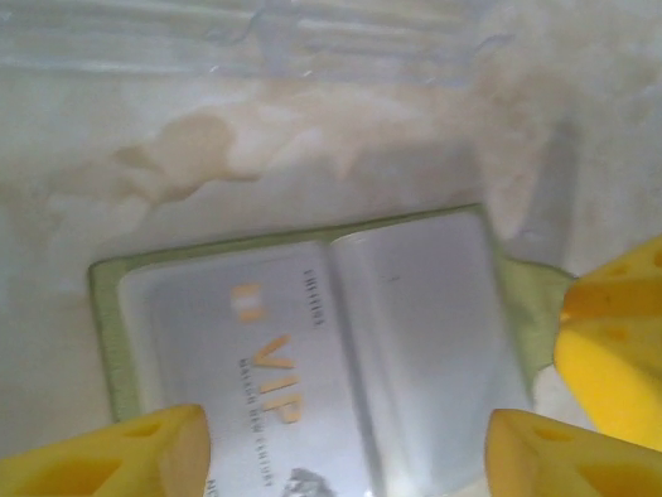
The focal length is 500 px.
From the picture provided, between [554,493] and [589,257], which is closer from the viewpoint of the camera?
[554,493]

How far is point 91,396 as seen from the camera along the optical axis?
139 millimetres

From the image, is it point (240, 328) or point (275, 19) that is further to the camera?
point (275, 19)

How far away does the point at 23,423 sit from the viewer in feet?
0.430

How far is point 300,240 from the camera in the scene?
17.6cm

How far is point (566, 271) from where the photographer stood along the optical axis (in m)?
0.237

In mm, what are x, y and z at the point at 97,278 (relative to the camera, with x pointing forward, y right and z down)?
(145, -68, 9)

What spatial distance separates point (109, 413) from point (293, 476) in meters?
0.057

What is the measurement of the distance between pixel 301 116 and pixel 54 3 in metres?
0.085

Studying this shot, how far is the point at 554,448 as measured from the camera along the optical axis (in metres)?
0.072

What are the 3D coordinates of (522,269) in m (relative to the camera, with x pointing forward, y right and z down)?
(0.219, 0.086, 0.009)

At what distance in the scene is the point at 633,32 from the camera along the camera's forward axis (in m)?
0.305

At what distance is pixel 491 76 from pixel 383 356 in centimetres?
14.9

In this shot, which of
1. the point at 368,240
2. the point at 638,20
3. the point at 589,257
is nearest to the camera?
the point at 368,240

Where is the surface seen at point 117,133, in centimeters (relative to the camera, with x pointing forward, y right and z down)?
(15.4, -6.6, -3.6)

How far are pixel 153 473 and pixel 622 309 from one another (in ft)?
0.384

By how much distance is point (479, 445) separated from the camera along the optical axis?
182 millimetres

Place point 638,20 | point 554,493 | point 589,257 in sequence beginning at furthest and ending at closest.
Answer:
point 638,20 → point 589,257 → point 554,493

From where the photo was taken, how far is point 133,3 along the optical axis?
6.43 inches

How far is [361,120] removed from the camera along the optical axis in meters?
0.197

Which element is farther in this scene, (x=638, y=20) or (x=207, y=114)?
(x=638, y=20)

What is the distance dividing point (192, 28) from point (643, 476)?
0.575 feet

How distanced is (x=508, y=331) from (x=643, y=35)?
23.9 cm
